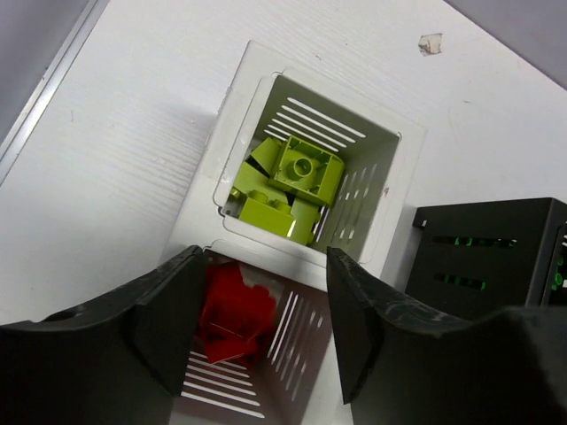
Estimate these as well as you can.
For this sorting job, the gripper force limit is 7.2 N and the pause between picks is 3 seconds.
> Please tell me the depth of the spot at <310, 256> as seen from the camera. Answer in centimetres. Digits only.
17.1
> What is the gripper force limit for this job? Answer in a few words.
7.2 N
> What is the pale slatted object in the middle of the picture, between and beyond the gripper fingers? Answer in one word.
Bin
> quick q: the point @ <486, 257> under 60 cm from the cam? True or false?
True.
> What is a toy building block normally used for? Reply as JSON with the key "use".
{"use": "building things in play"}
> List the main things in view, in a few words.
Divided bin, green blocks, red blocks, black slotted object, gripper fingers, white surface
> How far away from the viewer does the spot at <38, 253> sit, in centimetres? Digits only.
25.7
